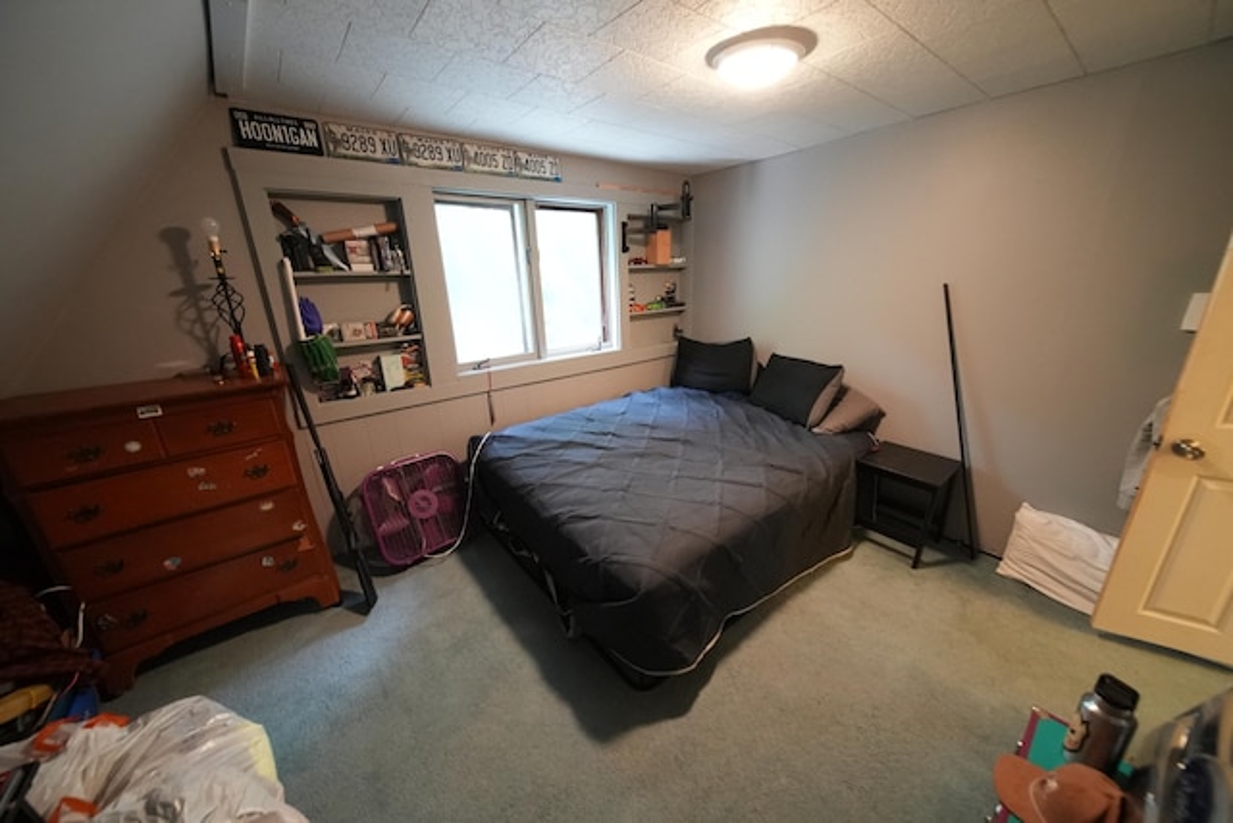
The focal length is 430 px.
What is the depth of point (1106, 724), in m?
0.914
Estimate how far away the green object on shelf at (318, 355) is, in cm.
214.5
